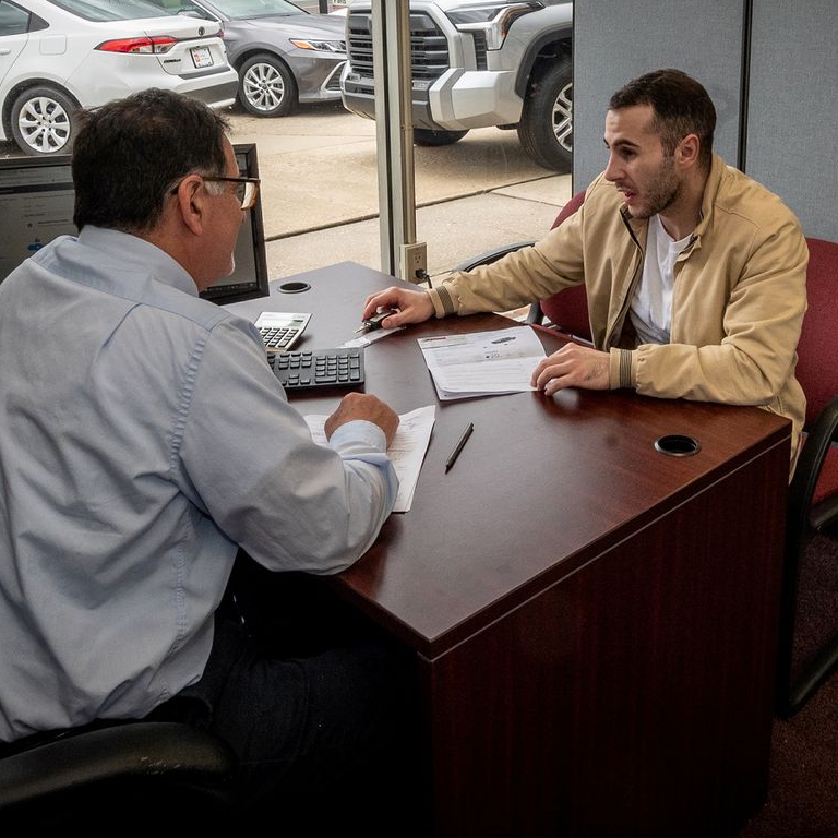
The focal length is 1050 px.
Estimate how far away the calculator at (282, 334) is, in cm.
222.7
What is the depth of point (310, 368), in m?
1.946
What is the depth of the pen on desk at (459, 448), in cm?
163.8
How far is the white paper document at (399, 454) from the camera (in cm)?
165.0
